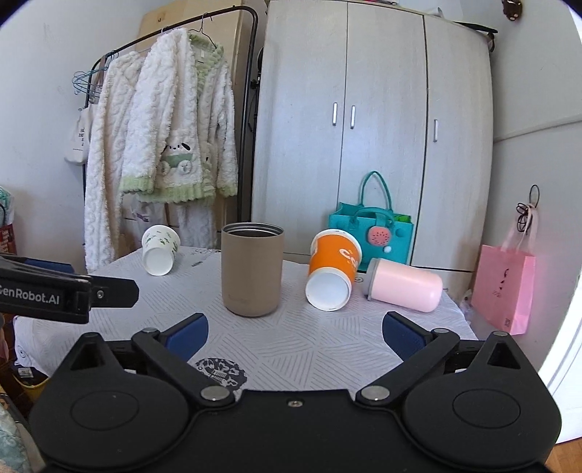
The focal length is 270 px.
Guess how far the pink paper bag located at [504, 291] is from the lens. Answer in inches.
The distance between the lens and the pink paper bag located at [504, 291] is 27.9 in.
Does the camera see the tan cup located at [252, 269] from a shorter distance than the pink cup located at [405, 284]?
yes
Determine whether the table located at [291, 338] or the orange paper cup located at [333, 269] is closer to the camera.
Of the two, the table located at [291, 338] and the orange paper cup located at [333, 269], the one nearest the camera is the table.
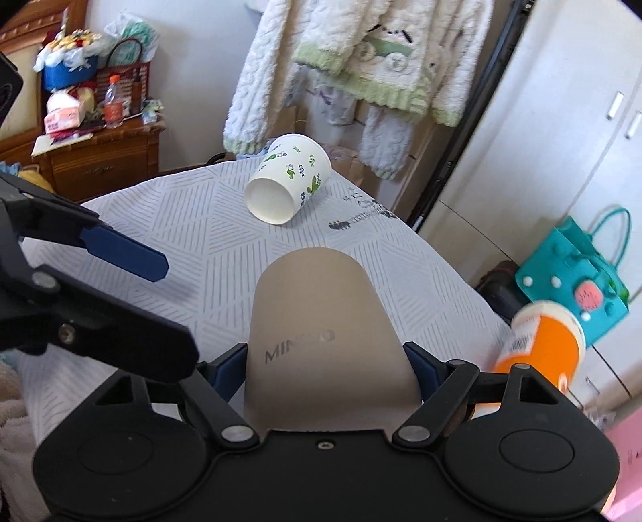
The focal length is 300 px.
Guess how far the point at [365, 58] is from the lens. Answer in inches.
The distance between the lens and the point at [365, 58] is 20.3 in.
Does the camera see the orange cup located at [541, 340] from a shorter distance than the tan cup located at [321, 316]?
no
Determine whether the point at [195, 253] or the point at [385, 125] is closer to the camera.
Of the two, the point at [195, 253] and the point at [385, 125], the one nearest the camera is the point at [195, 253].
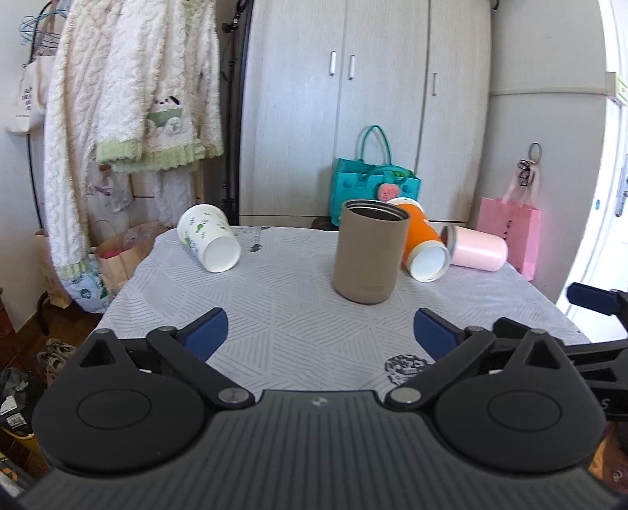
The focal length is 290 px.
Guess how far the teal bag located at [375, 184] is from the lens. Answer in inches.
The distance between the lens and the teal bag located at [375, 184] is 36.1 in.
Does the camera see the point at [298, 110] from a shorter distance than the point at [272, 416]?
no
Determine whether the pink cup located at [476, 248] or the rack located at [231, 131] is closer to the camera.
Of the two, the pink cup located at [476, 248] and the rack located at [231, 131], the one nearest the camera is the pink cup.
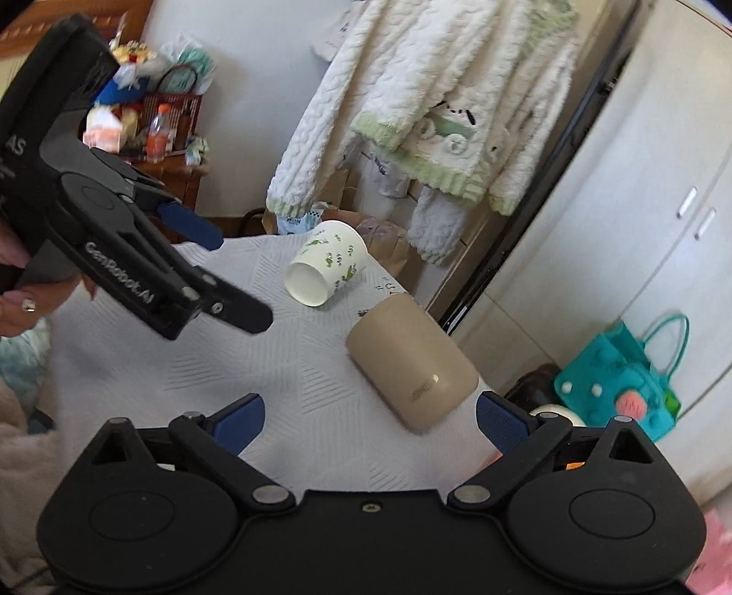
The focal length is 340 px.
Guess how far the white cup located at [327, 270] is from the lens. Answer in inches.
The distance between the lens and the white cup located at [327, 270] is 12.8 in.
Does the camera see the point at [384, 377] from a shorter distance than the point at [480, 147]?
yes
Determine whether the tan cup located at [412, 362] or the point at [296, 261] is closer to the camera.
Of the two, the tan cup located at [412, 362] and the point at [296, 261], the one nearest the camera is the tan cup located at [412, 362].
